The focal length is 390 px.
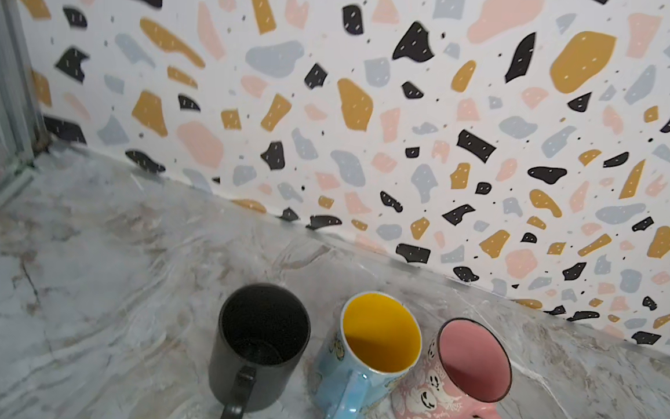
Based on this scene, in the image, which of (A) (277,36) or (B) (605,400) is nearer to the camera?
(A) (277,36)

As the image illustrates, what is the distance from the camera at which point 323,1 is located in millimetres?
429

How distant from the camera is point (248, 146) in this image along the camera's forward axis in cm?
54.3

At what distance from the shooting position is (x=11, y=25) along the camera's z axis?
1.577 ft

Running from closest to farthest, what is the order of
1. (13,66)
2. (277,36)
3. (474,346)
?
1. (474,346)
2. (277,36)
3. (13,66)

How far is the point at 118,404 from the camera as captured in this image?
359mm

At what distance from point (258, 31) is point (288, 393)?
361mm

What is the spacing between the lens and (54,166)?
525 millimetres

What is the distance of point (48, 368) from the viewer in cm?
36.7

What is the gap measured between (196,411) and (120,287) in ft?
0.501

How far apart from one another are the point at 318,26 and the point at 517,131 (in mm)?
260

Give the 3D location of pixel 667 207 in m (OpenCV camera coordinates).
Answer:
(0.472, -0.004, 0.504)

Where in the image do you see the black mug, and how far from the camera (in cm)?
(259, 346), 42.6 cm

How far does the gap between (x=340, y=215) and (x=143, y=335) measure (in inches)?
11.58

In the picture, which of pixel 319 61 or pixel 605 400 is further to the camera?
pixel 605 400

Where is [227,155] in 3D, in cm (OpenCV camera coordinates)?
(-13.8, -6.2, 55.6)

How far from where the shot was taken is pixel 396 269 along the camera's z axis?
0.585m

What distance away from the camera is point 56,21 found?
48.3cm
